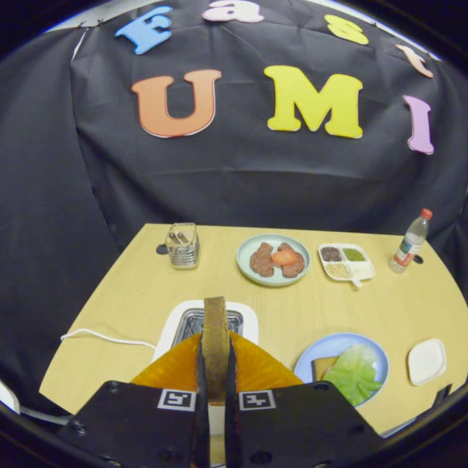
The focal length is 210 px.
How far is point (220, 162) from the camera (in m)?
0.704
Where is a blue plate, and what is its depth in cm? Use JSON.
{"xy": [273, 238], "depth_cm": 64.0}
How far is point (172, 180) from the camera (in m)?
0.750
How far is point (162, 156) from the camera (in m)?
0.695
